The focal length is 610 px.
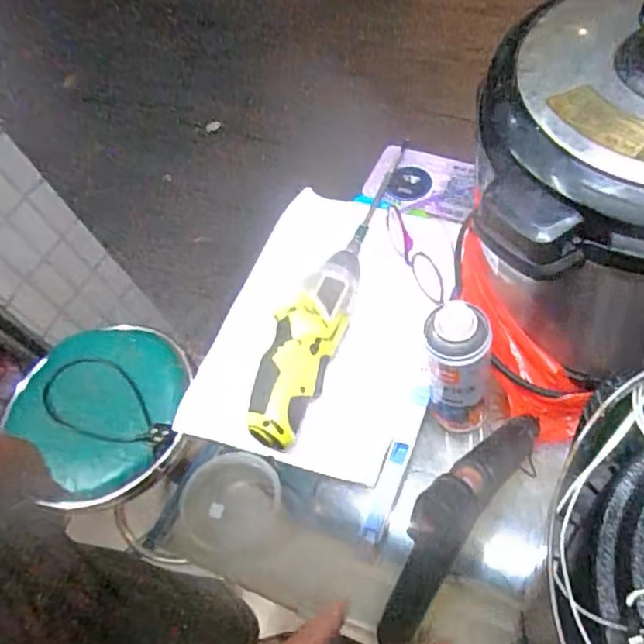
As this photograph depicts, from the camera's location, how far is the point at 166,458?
1009 mm

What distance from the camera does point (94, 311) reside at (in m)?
1.39

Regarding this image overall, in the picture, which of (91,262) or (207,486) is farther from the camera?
(91,262)

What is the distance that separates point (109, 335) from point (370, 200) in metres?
0.64

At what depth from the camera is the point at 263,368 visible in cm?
55.6

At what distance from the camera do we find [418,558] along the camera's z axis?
1.243 feet

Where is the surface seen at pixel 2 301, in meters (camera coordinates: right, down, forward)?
(-0.536, -0.029, 1.229)

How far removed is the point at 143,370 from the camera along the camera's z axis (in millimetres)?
1096

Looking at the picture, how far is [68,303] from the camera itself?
133.7 centimetres

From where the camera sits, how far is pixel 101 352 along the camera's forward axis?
3.742 feet

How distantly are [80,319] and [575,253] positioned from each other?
117.6 centimetres

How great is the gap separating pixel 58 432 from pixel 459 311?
2.761ft

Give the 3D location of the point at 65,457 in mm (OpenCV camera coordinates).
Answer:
(-383, 216, 1051)

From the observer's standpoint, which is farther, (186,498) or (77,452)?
(77,452)

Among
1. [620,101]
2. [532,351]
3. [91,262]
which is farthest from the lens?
[91,262]

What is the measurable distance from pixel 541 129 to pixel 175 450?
793 mm

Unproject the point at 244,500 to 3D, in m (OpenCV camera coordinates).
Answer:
(-0.063, 0.157, 0.552)

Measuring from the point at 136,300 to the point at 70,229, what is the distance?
0.24 metres

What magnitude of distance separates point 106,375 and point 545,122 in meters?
0.90

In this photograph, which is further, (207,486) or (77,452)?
(77,452)

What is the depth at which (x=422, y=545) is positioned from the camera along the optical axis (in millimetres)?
373

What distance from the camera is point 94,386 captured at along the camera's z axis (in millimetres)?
1103

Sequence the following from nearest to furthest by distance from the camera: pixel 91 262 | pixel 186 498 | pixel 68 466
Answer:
pixel 186 498 → pixel 68 466 → pixel 91 262
